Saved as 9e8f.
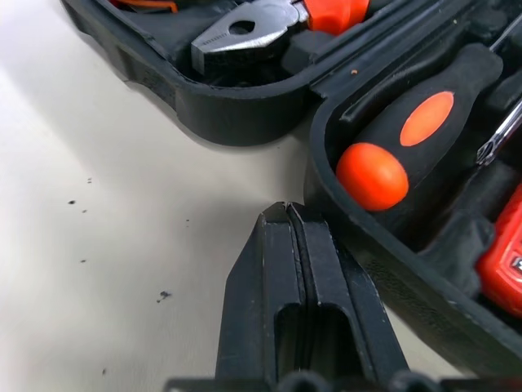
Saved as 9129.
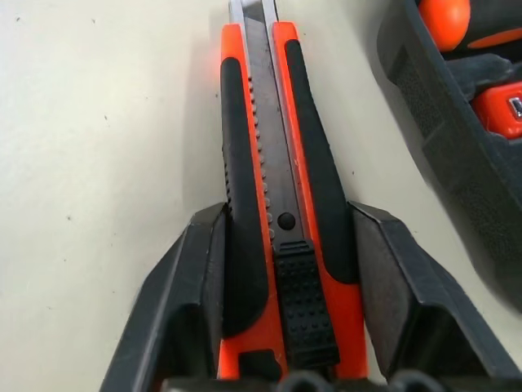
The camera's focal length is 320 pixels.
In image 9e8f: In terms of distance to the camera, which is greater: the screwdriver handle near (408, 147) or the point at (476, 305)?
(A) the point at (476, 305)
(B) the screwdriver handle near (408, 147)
B
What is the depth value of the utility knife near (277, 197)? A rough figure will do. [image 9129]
4 inches.
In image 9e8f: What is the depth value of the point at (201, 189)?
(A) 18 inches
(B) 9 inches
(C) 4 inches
C
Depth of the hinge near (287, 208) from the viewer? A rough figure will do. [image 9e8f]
3 inches.
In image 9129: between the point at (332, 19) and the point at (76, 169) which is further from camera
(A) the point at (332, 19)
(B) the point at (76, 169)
A
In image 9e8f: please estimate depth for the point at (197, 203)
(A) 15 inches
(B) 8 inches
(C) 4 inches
C
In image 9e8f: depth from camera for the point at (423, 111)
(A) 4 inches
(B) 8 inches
A
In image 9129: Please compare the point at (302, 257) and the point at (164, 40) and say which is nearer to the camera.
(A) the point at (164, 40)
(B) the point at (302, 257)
B
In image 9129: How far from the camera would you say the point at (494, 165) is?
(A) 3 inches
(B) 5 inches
A
